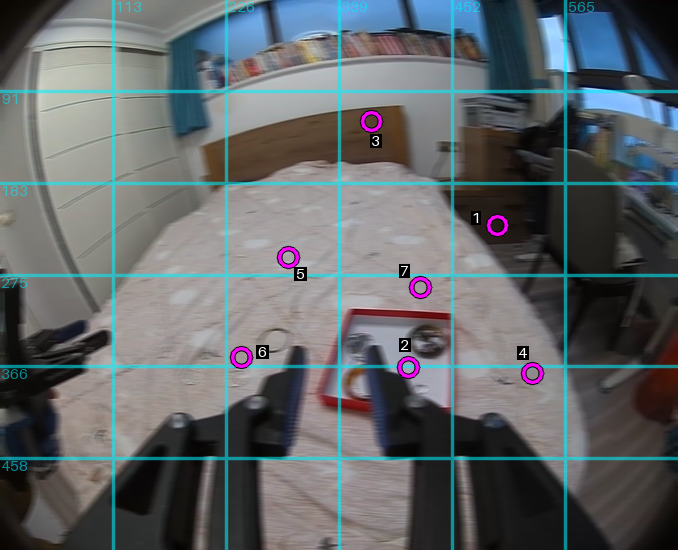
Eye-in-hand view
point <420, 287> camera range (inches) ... 23.3
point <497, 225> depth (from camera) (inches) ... 62.4
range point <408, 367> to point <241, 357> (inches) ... 13.0
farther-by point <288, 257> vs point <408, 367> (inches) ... 15.4
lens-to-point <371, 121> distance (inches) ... 61.9
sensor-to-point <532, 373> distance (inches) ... 13.1
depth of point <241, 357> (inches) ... 19.6
